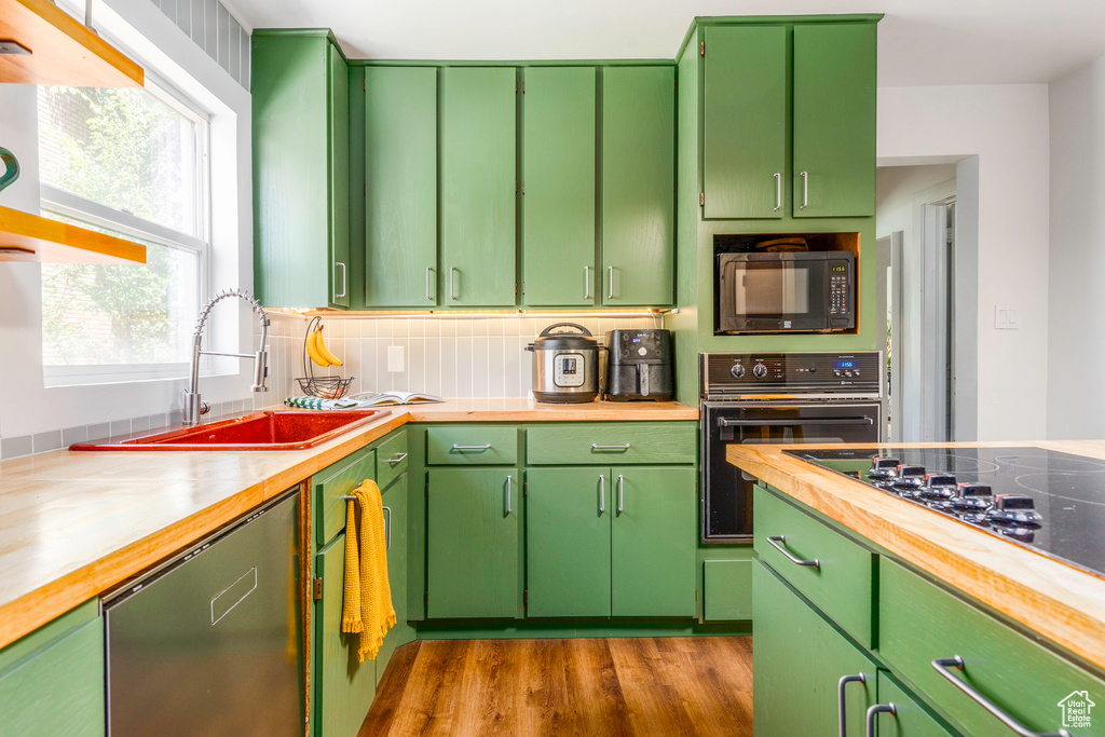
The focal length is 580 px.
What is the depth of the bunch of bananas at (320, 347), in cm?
258.6
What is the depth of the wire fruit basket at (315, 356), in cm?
270.9
